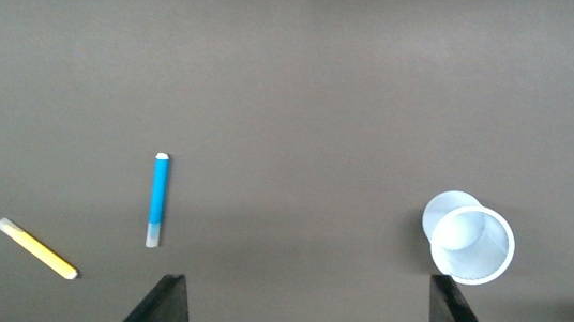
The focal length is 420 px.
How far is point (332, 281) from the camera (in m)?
0.573
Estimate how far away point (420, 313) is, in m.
0.571
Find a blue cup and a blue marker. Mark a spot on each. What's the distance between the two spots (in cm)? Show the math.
Blue cup: pixel (468, 242), depth ≈ 54.3 cm
Blue marker: pixel (159, 198), depth ≈ 56.8 cm
Offset in the image plane ≈ 42.0 cm
Depth offset = 56.8 − 54.3 = 2.5 cm
Straight-line distance = √(offset in the image plane² + depth offset²) = √(42.0² + 2.5²) = 42.1 cm
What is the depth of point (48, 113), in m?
0.570
